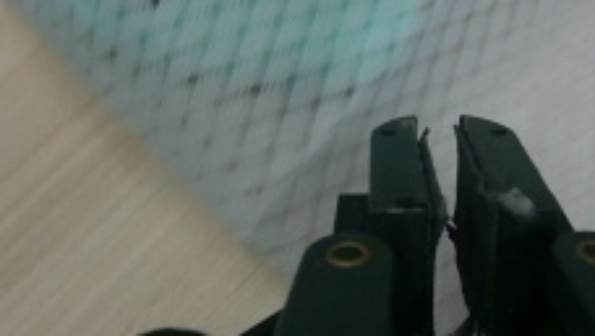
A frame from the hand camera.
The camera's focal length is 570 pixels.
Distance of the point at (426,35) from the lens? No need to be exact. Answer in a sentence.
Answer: The camera is 14 centimeters from the point at (426,35).
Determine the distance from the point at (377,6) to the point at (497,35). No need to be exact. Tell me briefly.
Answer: 3 centimeters
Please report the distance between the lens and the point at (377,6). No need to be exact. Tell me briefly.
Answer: Estimated at 14 centimeters.
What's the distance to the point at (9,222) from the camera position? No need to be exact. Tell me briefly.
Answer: Depth: 14 centimeters.
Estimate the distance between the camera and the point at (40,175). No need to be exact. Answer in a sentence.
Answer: The depth is 14 centimeters.
